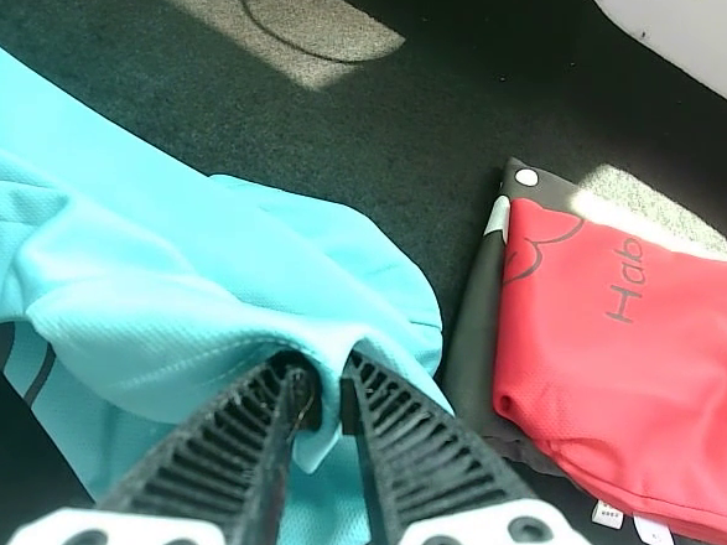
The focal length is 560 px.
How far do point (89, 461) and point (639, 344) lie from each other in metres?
0.236

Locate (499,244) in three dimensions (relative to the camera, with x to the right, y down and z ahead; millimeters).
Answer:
(68, -14, 277)

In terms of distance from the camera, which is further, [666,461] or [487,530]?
[666,461]

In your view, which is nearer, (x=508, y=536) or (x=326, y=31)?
(x=508, y=536)

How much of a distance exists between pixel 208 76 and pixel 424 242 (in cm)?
13.5

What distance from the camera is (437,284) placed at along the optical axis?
0.284 meters

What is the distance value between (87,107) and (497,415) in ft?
0.744

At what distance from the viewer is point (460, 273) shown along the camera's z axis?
290mm

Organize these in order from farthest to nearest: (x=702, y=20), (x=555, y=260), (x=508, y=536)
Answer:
(x=702, y=20), (x=555, y=260), (x=508, y=536)

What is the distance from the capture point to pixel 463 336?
26.6 cm

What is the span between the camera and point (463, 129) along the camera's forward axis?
0.319m

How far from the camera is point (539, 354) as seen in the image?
0.230m

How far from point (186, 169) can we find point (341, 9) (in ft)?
0.479

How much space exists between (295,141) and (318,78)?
42mm

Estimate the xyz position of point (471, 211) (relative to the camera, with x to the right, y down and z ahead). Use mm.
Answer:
(59, -33, 304)

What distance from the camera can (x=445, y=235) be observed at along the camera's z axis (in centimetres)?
29.4

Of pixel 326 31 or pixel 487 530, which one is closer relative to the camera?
pixel 487 530

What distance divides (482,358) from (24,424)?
187 millimetres

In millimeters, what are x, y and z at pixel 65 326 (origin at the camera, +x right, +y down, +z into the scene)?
(-75, 13, 141)

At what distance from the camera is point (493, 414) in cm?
24.2

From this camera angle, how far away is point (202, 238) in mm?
224

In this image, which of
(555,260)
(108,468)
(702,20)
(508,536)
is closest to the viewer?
(508,536)

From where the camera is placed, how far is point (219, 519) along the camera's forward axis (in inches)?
3.19
